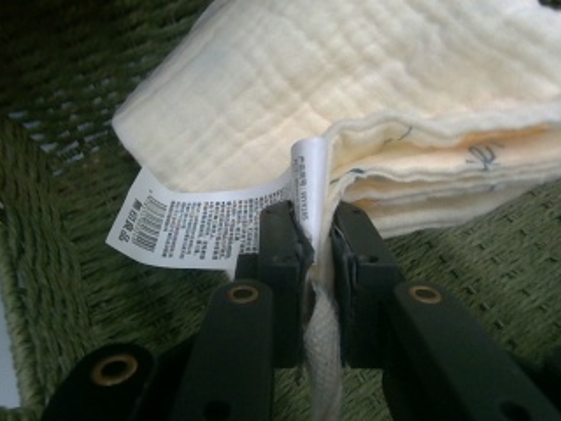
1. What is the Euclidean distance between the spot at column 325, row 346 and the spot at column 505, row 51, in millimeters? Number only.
97
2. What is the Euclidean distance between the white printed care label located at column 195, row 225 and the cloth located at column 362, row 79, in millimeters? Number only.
84
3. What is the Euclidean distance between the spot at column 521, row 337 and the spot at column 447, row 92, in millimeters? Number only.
141
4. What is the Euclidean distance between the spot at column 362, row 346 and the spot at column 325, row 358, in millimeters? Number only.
9
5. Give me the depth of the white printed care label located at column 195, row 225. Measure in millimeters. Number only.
148
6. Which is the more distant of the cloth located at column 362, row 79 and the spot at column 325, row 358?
cloth located at column 362, row 79
